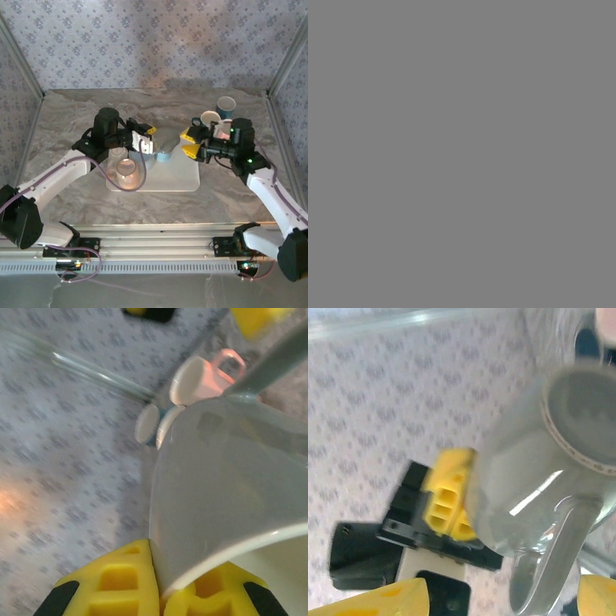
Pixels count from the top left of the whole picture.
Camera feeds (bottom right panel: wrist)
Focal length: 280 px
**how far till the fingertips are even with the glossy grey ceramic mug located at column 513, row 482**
35 mm.

